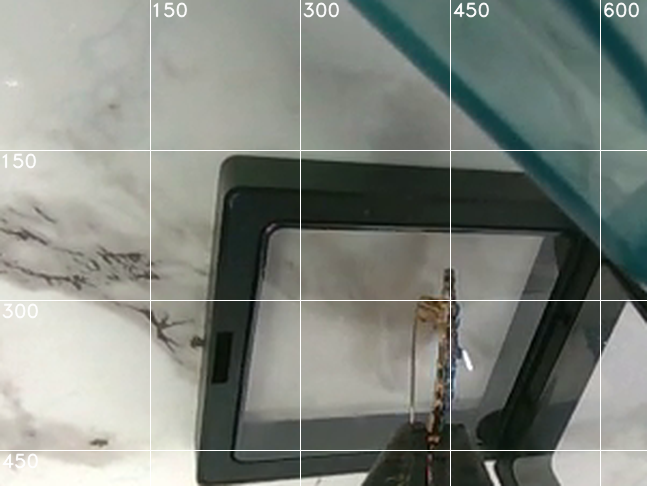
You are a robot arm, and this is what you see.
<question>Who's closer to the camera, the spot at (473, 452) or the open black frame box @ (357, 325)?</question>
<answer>spot at (473, 452)</answer>
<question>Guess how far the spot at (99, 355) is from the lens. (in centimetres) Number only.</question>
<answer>15.7</answer>
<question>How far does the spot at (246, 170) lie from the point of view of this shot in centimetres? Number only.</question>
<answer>13.7</answer>
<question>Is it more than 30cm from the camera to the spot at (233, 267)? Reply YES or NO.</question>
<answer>NO</answer>
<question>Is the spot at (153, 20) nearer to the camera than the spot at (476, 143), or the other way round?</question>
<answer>spot at (153, 20)</answer>
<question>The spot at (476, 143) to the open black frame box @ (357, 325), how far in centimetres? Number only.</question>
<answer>4.3</answer>
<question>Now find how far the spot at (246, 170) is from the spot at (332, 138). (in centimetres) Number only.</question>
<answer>1.5</answer>
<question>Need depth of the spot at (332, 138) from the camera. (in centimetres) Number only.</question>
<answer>14.0</answer>
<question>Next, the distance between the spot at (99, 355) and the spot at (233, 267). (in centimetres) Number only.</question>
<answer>3.3</answer>
